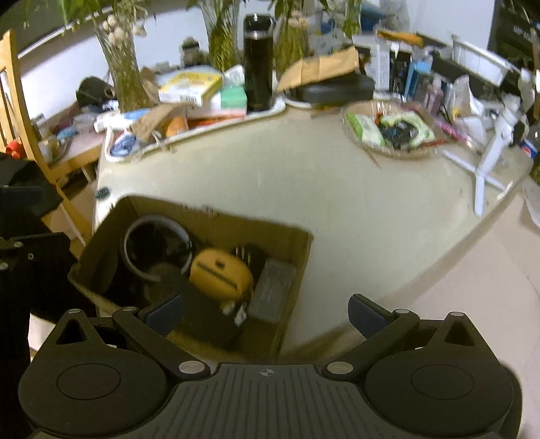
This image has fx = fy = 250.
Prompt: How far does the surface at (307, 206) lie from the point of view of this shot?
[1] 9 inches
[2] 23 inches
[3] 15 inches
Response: 3

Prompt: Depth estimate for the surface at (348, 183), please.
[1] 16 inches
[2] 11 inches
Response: 1

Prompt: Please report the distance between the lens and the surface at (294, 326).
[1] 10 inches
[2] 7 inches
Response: 1

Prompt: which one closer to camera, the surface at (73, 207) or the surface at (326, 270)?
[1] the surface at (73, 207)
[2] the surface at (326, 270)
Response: 2

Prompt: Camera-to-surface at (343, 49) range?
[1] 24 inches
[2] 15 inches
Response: 1

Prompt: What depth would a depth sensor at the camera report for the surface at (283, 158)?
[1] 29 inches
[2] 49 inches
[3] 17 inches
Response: 3

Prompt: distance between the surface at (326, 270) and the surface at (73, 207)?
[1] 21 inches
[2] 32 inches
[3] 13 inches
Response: 2

